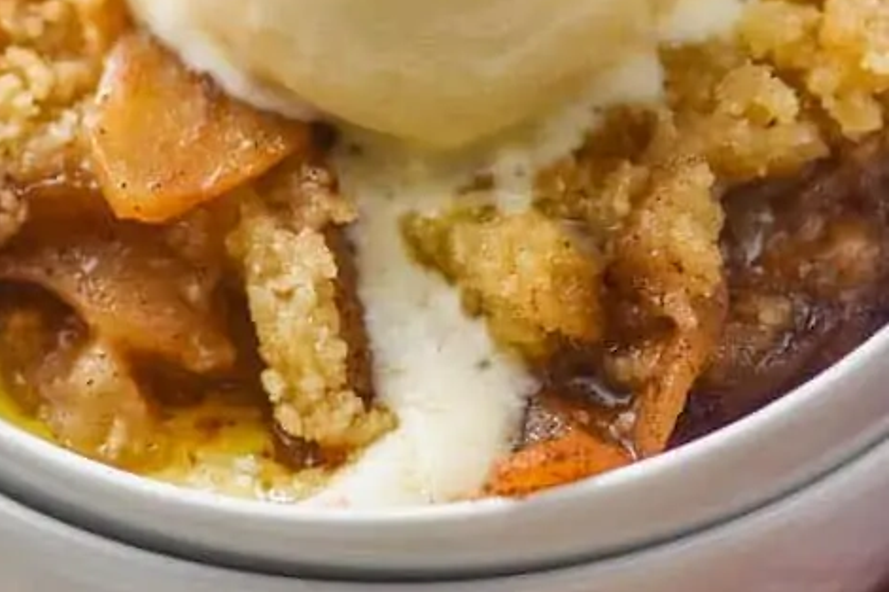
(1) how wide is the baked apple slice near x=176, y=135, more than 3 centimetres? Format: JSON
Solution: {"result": false}
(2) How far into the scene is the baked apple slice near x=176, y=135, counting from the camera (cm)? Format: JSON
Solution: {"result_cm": 32.4}
